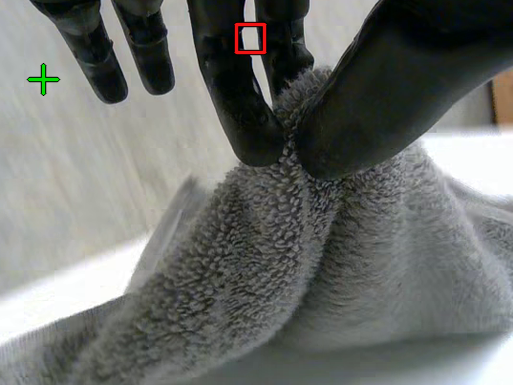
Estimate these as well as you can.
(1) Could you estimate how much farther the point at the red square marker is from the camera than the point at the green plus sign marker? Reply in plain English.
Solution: Subtracting the depth of the point at the green plus sign marker from that of the point at the red square marker gives 18.4 centimetres.
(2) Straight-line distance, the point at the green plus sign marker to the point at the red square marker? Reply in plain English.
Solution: As the crow flies, the point at the green plus sign marker to the point at the red square marker is 39.7 centimetres.
